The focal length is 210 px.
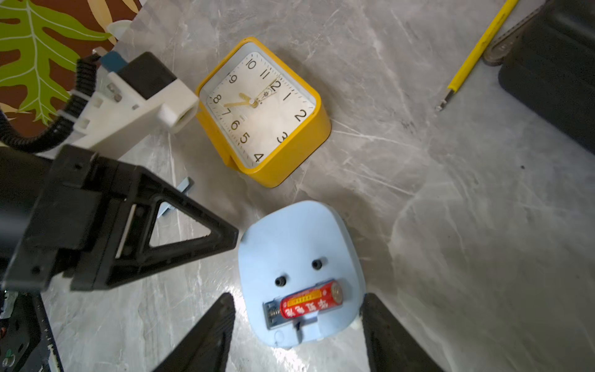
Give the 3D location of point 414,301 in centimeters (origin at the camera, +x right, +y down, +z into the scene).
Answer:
(8.9, 8.1, 15.7)

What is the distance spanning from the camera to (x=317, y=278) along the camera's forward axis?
0.15m

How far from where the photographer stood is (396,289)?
16.3cm

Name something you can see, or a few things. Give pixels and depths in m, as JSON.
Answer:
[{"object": "blue alarm", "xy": [290, 238], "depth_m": 0.161}, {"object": "grey marble table", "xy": [450, 225], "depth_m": 0.162}, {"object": "red battery", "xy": [310, 302], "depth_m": 0.134}]

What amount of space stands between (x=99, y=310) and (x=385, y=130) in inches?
15.25

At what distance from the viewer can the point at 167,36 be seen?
1.276ft

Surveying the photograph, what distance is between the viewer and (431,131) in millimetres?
185

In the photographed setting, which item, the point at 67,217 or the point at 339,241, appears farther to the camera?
the point at 339,241

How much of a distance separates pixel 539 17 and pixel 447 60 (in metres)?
0.07

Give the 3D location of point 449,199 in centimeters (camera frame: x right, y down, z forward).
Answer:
(12.3, 1.0, 16.7)

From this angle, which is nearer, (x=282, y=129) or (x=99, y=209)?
(x=99, y=209)

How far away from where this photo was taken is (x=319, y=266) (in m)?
0.15

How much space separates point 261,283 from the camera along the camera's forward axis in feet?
0.52

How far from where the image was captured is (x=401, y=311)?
15.8cm

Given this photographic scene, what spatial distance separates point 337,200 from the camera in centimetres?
19.7

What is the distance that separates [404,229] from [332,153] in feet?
0.30

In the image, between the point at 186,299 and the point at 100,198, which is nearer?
the point at 100,198

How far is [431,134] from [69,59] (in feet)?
2.32
